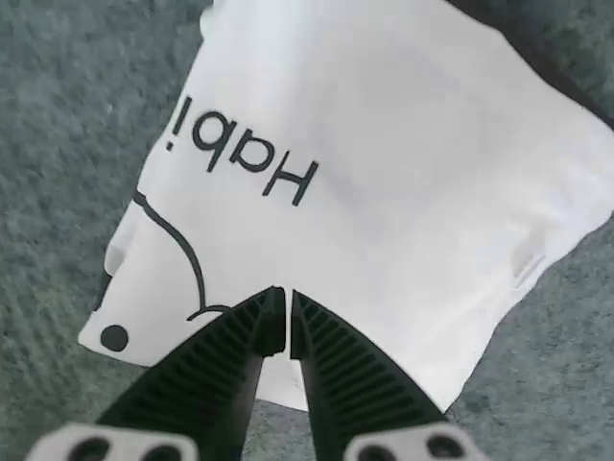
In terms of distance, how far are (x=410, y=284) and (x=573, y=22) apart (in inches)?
4.62

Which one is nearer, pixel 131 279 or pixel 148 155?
pixel 131 279

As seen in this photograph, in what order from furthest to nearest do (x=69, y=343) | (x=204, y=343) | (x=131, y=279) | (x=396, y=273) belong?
(x=69, y=343) > (x=396, y=273) > (x=131, y=279) > (x=204, y=343)

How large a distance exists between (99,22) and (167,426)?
0.145m

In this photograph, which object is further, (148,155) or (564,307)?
(564,307)

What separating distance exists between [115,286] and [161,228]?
2.6cm

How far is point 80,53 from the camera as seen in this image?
160mm

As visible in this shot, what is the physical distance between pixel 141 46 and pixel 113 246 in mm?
74

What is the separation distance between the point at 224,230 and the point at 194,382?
69 millimetres

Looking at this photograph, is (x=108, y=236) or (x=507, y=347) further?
(x=507, y=347)

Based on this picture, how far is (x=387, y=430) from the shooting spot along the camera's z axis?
0.081 meters

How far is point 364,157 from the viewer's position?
15.6 centimetres

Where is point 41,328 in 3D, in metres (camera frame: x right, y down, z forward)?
(-0.126, 0.045, 0.199)

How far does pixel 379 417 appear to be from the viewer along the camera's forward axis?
8.4 cm

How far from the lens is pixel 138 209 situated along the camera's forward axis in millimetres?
150

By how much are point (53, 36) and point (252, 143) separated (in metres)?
0.086

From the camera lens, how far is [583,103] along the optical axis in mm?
171

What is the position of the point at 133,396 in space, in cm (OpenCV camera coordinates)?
(-3.6, 3.2, 8.4)

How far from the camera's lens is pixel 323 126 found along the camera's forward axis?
0.150 metres

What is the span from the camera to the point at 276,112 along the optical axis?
0.472ft

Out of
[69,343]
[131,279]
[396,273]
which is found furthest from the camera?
[69,343]

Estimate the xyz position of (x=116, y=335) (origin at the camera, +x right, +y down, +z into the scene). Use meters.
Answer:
(-0.069, 0.036, 0.151)

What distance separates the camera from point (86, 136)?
0.171 meters
